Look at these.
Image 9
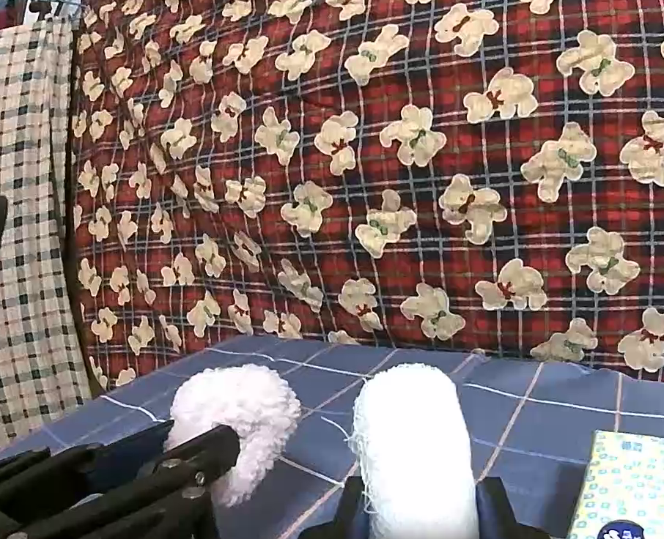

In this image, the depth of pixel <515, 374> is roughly 425 millimeters.
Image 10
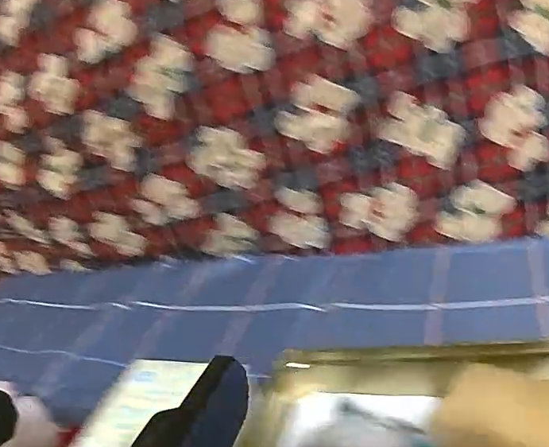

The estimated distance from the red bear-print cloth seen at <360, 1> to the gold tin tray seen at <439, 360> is 306 millimeters.
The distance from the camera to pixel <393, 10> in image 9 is 478 millimeters.
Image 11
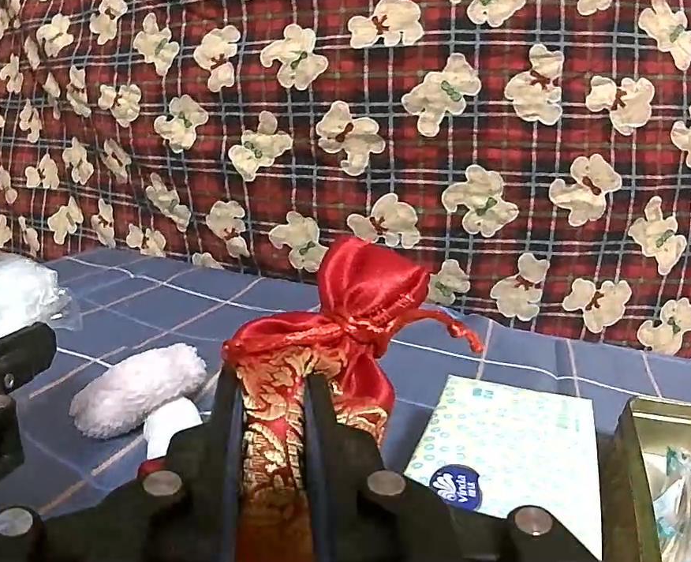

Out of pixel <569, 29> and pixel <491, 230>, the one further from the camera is pixel <491, 230>.
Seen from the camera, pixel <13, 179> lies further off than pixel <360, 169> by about 188 millimeters.
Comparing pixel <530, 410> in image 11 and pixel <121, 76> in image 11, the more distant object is pixel <121, 76> in image 11.
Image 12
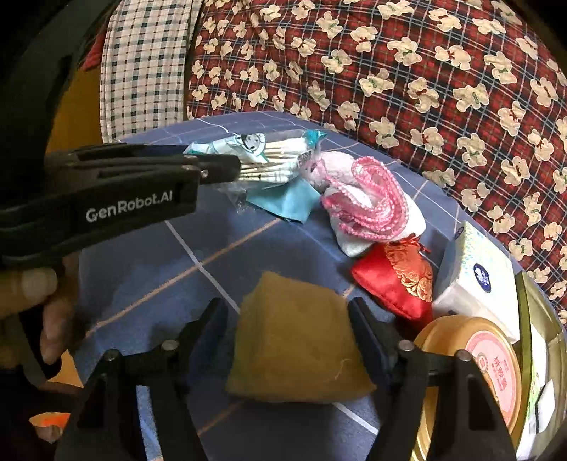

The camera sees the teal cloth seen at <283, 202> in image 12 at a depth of 187 millimeters.
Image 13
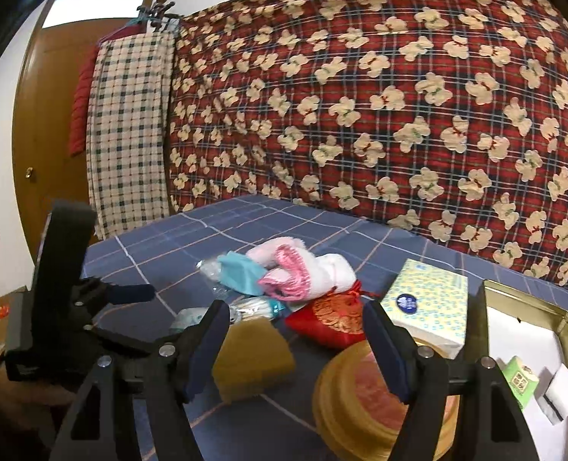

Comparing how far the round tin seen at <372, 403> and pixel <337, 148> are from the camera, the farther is pixel <337, 148>.
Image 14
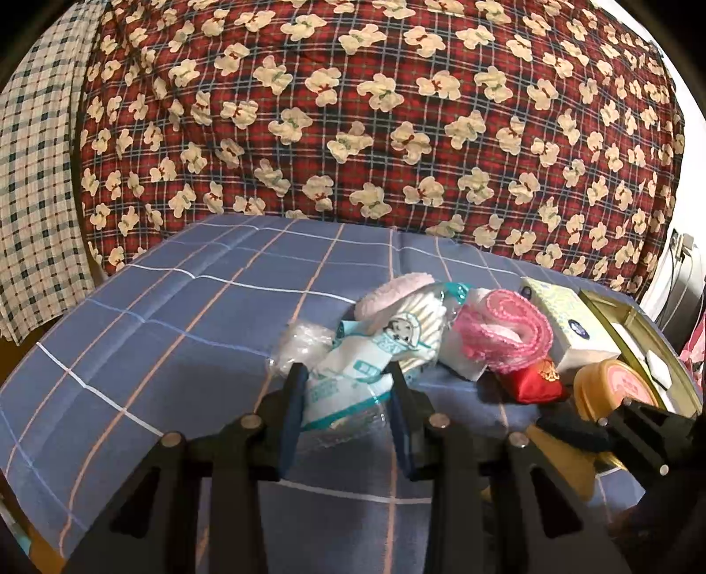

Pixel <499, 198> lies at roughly 429 millimeters from the camera.
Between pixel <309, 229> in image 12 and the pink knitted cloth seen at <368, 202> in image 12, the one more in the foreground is the pink knitted cloth seen at <368, 202> in image 12.
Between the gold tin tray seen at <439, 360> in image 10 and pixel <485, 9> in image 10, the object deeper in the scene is pixel <485, 9> in image 10.
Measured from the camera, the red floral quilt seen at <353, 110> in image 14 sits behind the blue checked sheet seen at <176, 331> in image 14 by 160 millimeters.
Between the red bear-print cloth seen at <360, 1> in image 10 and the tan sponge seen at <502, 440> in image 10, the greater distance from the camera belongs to the red bear-print cloth.
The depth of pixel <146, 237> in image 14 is 542 millimeters.
